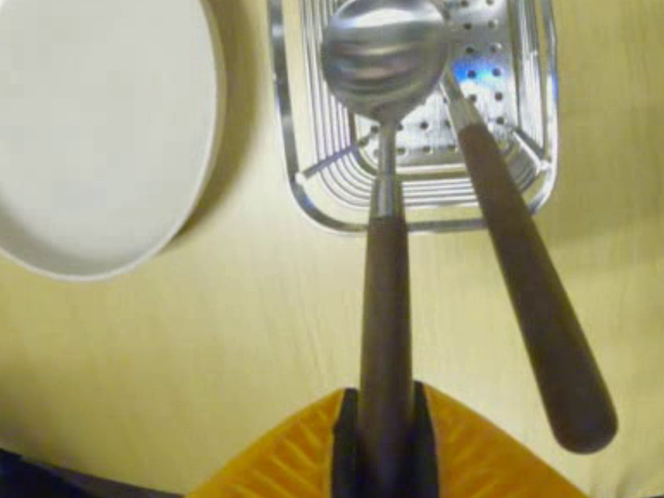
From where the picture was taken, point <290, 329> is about 29.4 cm away.
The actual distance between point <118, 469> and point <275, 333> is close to 21.3 cm.
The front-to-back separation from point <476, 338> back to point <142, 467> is 10.1 cm.
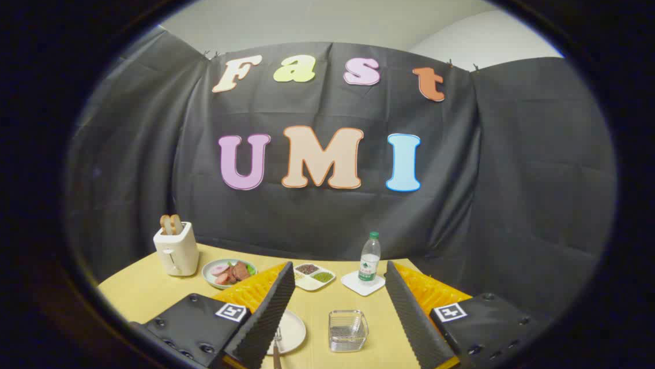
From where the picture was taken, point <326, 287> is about 54.9 cm away.
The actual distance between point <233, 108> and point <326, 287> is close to 99.5 cm.
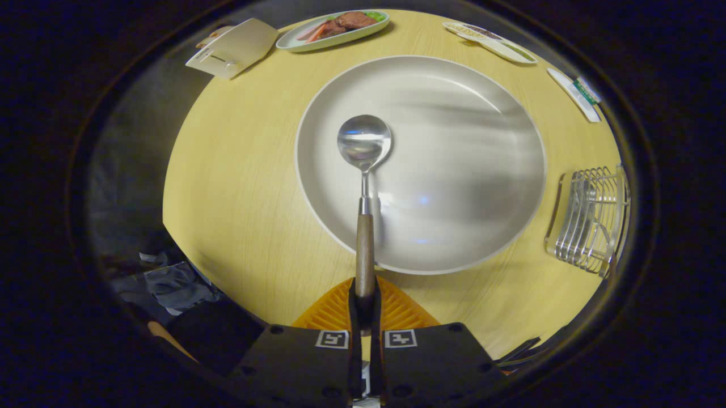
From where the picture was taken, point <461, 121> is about 13.8 cm away.
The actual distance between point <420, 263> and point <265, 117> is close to 27.5 cm.
